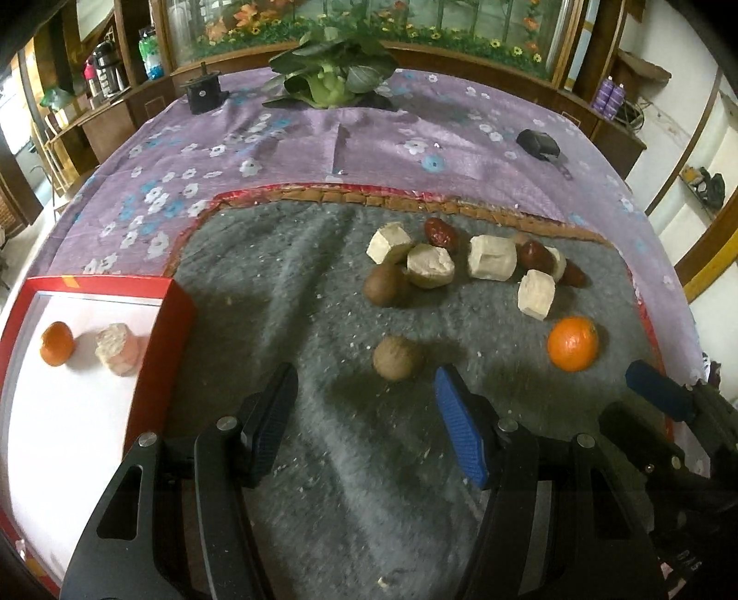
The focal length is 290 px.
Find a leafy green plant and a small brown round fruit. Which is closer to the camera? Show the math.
Leafy green plant: pixel (334, 67), depth ≈ 25.0 cm
Small brown round fruit: pixel (398, 357), depth ≈ 12.6 cm
Comparison: 12.6 < 25.0
Closer: small brown round fruit
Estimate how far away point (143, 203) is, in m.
0.211
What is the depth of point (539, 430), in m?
0.125
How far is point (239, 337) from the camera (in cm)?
14.3
